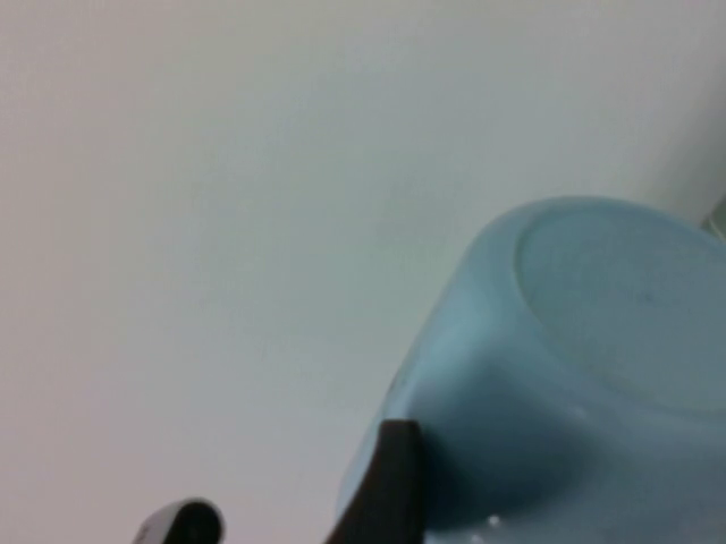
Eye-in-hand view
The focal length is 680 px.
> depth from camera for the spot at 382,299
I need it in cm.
48.9 cm.
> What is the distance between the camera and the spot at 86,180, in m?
0.414 m.
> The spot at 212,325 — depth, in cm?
48.6 cm.
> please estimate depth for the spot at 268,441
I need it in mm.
580 mm.
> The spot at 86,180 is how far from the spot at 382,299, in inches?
8.2 in.
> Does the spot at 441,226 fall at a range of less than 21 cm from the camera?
No.
